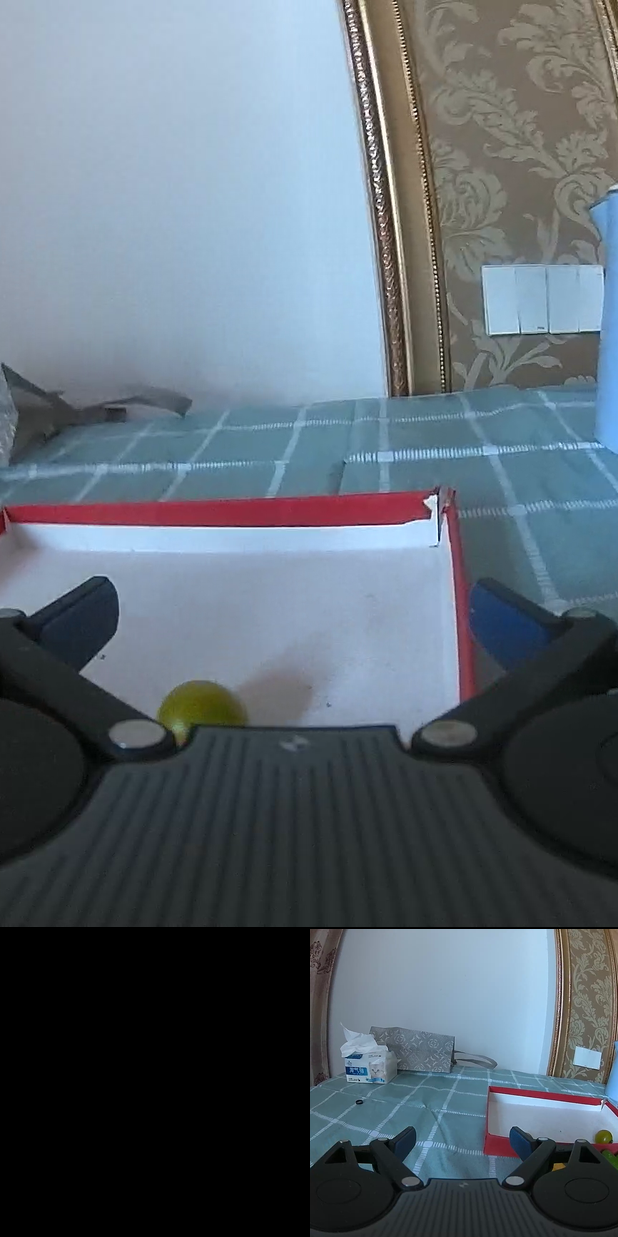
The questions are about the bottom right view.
Between the tissue box seen at [370, 1068] and the checked tablecloth seen at [417, 1104], the one closer to the camera is the checked tablecloth.
From where the picture was taken, the spot at pixel [604, 1082] is about 72 cm away.
Seen from the camera, the patterned bag seen at [417, 1052] lies at a depth of 53 cm.
